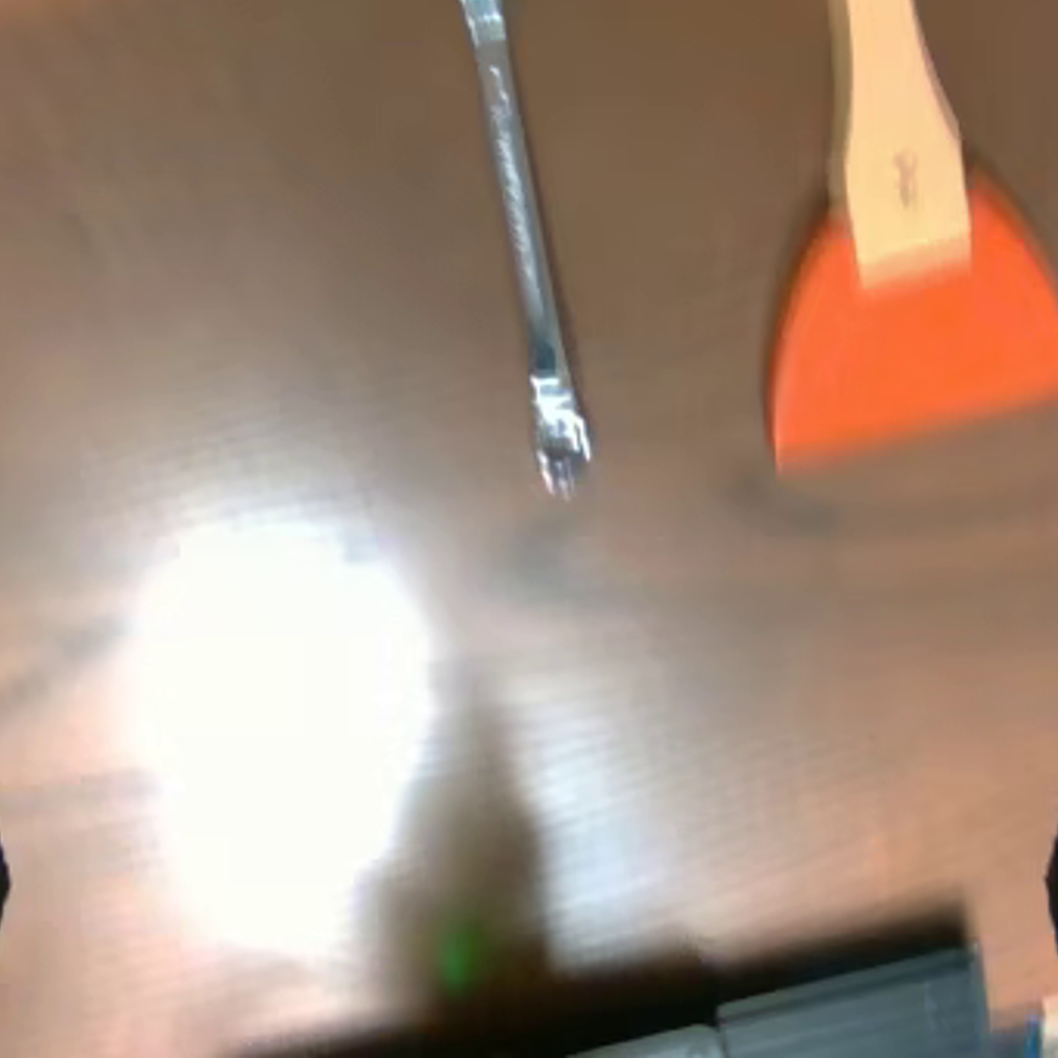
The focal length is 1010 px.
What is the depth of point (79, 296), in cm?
30.2
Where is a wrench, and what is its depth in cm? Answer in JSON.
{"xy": [501, 107], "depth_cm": 29.0}
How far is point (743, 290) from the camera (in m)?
0.31
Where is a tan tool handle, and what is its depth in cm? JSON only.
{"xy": [901, 184], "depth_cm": 28.5}
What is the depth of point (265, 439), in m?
0.32
